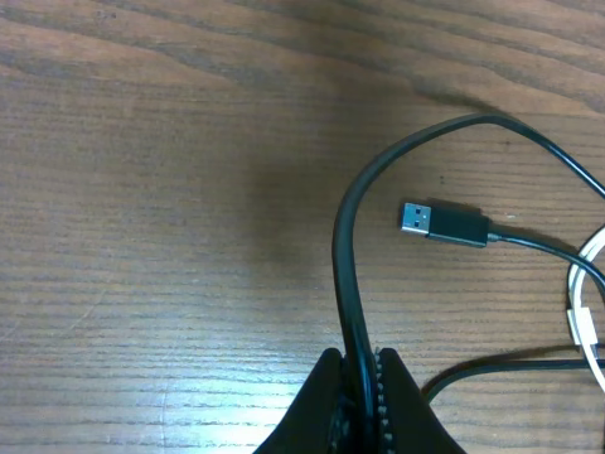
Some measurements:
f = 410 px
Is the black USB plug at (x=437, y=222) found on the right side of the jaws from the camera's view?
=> yes
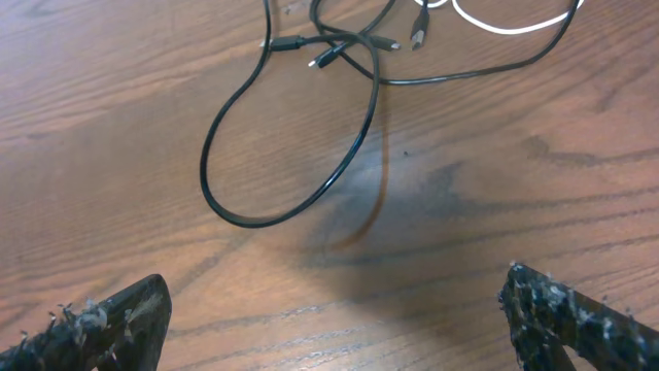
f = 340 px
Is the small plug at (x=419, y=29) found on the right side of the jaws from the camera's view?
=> yes
